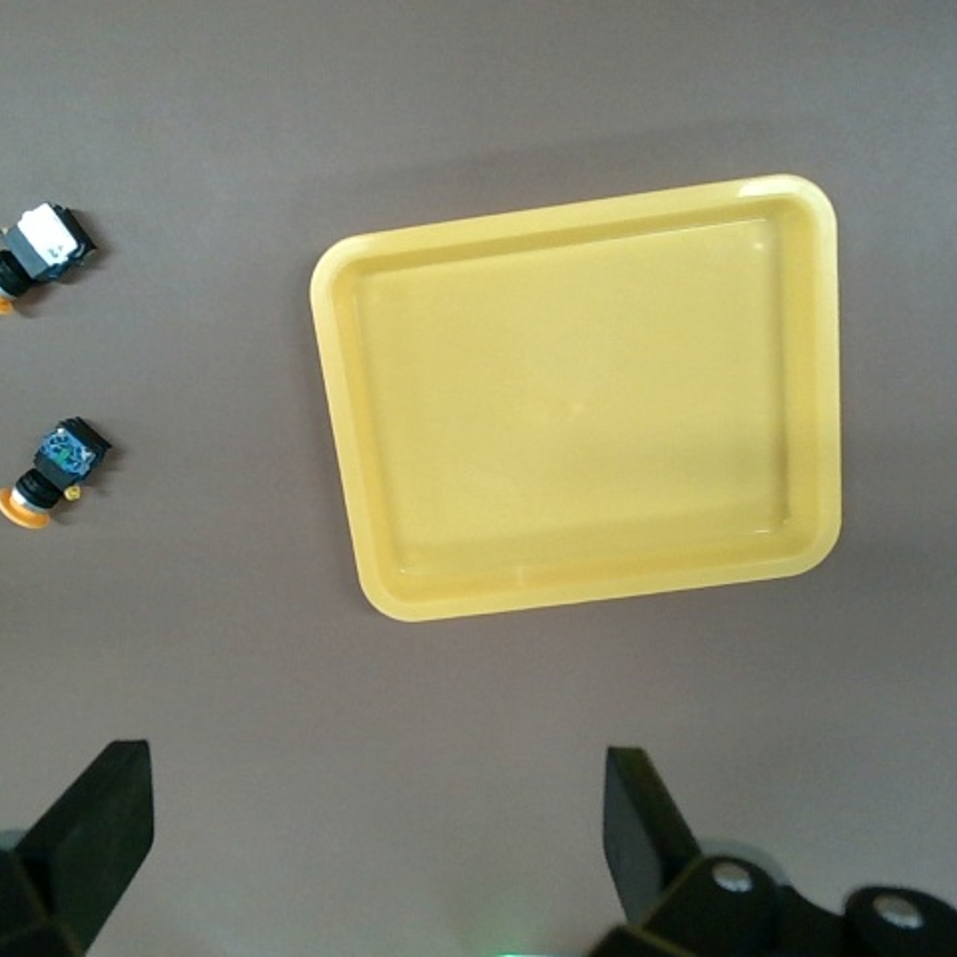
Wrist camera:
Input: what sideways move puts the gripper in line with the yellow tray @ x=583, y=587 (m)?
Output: Estimate: 0.12 metres to the right.
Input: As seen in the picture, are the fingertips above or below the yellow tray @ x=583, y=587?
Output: In the picture, the fingertips are below the yellow tray @ x=583, y=587.
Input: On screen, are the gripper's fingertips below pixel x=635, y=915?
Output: No.
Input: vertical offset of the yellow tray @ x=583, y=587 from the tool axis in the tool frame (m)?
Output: It's 0.06 metres down.
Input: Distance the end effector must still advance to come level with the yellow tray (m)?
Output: 0.38 metres.
